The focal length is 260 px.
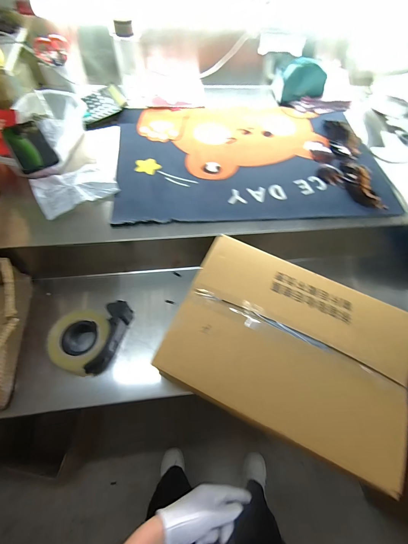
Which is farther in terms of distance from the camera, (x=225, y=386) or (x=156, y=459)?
(x=156, y=459)

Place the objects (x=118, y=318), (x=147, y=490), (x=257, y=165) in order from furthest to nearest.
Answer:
(x=147, y=490) > (x=257, y=165) > (x=118, y=318)

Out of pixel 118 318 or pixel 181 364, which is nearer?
pixel 181 364

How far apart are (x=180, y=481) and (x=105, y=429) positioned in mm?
371

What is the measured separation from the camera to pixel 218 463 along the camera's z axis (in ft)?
3.577

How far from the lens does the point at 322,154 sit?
70.1 centimetres

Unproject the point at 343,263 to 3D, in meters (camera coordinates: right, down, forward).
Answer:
(0.445, -0.026, 0.829)

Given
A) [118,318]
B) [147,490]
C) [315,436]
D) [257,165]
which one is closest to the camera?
[315,436]

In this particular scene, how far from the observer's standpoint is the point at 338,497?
1113mm

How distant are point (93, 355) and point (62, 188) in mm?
380

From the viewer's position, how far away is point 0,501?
3.194 ft

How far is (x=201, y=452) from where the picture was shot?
1117mm

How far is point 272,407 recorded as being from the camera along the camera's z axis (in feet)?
1.368

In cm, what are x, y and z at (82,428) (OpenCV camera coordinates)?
(-50.6, 65.2, 108.2)

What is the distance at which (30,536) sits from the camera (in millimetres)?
968

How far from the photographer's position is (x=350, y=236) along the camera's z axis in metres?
0.801

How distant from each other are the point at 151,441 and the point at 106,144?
1.166 meters

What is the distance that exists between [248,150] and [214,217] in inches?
10.08

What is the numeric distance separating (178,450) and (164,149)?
117.7 cm

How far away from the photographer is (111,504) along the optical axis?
3.363 ft

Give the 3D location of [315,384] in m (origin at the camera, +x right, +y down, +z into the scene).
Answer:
(0.185, 0.186, 0.430)

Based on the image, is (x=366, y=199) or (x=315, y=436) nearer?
(x=315, y=436)

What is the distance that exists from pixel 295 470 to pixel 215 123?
1427mm
